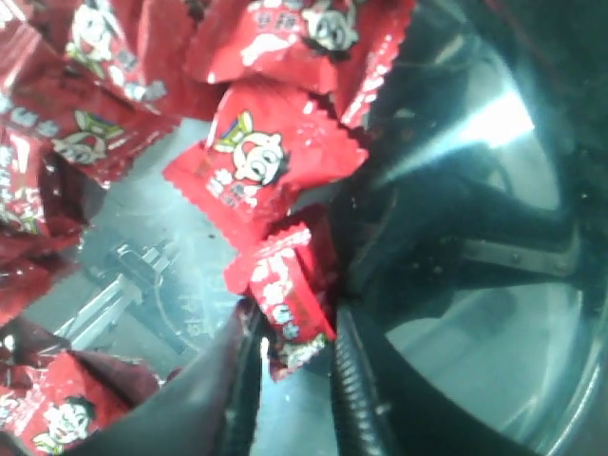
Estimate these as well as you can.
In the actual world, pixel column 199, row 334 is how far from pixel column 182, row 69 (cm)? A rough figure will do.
About 8 centimetres apart.
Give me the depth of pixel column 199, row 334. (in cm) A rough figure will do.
13 centimetres.
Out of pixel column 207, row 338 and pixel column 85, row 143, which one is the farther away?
Pixel column 207, row 338 is farther.
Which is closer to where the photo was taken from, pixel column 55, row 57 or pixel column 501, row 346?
Pixel column 55, row 57 is closest.
